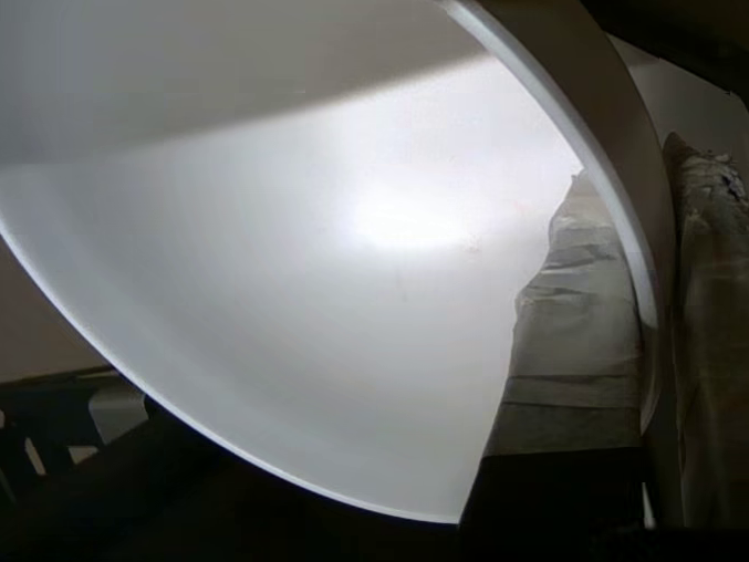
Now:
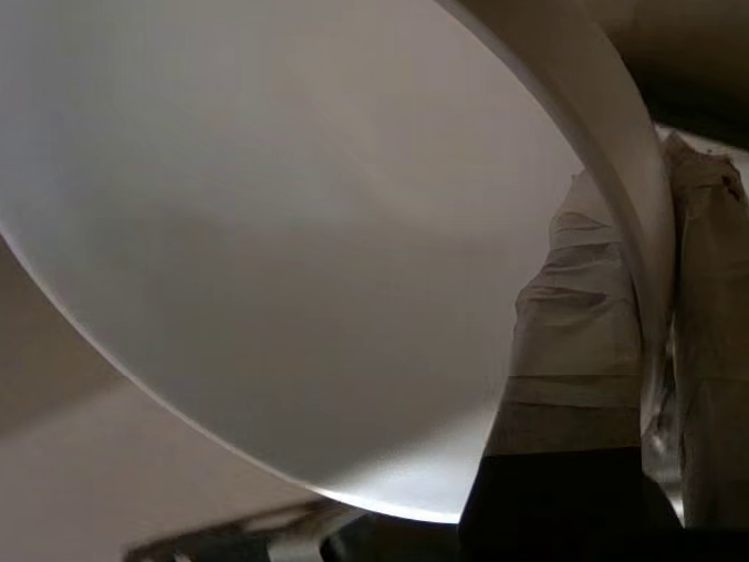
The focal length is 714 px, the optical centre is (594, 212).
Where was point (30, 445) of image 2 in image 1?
out of view
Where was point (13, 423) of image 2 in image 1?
out of view
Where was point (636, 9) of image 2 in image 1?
out of view
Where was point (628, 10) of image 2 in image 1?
out of view
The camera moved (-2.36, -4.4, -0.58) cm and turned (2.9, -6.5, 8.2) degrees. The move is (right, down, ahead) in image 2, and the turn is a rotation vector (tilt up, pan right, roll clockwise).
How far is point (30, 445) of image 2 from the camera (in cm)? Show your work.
In image 1: out of view, so can't triangulate
Depth by eye ≈ 86.6 cm
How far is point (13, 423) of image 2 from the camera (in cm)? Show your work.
In image 1: out of view, so can't triangulate
Depth by eye ≈ 84.5 cm
